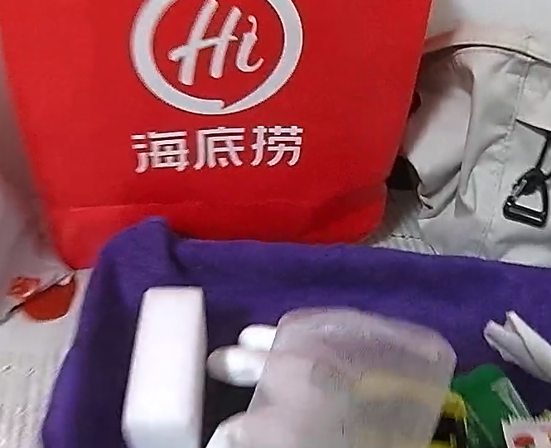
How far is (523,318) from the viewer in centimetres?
32.2

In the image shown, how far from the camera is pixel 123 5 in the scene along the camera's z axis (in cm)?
23.1

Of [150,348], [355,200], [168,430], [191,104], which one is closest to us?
[168,430]

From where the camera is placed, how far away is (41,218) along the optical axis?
12.93 inches

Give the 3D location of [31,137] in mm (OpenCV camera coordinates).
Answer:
(-138, -58, 269)

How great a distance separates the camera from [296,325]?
0.803 ft

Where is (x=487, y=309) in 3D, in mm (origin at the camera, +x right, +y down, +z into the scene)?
(145, 52, 323)

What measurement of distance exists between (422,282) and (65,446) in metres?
0.235

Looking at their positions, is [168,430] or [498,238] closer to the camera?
[168,430]

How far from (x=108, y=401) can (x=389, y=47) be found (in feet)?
0.791

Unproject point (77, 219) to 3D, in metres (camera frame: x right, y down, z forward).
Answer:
(-0.126, -0.008, 0.313)

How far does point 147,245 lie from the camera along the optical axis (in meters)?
0.292

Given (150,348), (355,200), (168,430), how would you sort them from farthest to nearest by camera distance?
(355,200) > (150,348) > (168,430)

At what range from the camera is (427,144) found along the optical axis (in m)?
0.340

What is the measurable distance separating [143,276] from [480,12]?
1.109ft

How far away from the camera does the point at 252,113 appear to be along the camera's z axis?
11.10 inches

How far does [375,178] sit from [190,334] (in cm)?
16.1

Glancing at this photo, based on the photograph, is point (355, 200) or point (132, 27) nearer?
point (132, 27)

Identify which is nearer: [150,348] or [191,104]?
[150,348]

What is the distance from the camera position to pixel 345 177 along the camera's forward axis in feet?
1.047

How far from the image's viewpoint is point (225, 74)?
0.264 meters

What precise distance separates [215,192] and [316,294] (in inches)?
3.53

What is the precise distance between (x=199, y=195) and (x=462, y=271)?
0.574 feet
